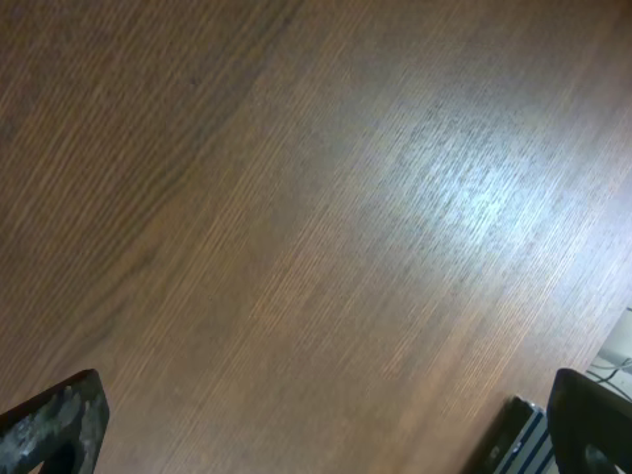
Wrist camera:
please estimate depth for the surface at (242, 304)
Tell me briefly.
Maybe 0.272 m.
Distance from the surface at (316, 44) to the surface at (242, 304)? Tell me briefly.
About 0.163 m, straight-line.
Measure the straight-line distance from the surface at (458, 111) to the surface at (8, 308). Tell me briefly.
Just about 0.294 m.
What is the distance between the surface at (611, 78) and the surface at (235, 408), measured point to point? Tell me briefly.
They're about 0.365 m apart.
Work out whether the surface at (235, 408) or the surface at (8, 308) is the more distant one. Tell me briefly.
Farther: the surface at (235, 408)
